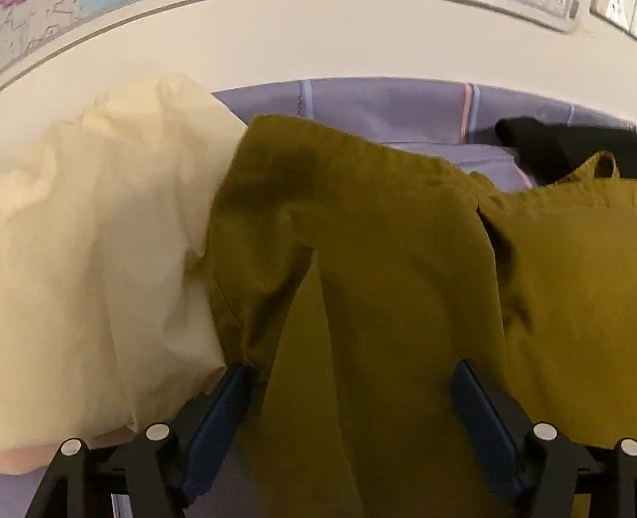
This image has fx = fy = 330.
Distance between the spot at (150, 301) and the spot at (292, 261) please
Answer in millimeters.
~57 millimeters.
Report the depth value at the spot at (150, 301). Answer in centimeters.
~11.0 centimeters.
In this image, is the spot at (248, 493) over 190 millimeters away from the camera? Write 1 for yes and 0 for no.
0
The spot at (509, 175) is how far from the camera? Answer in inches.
~9.1 inches.
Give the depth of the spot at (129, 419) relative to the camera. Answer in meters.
~0.101 meters.
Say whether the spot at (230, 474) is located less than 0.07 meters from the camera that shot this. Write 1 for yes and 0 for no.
0
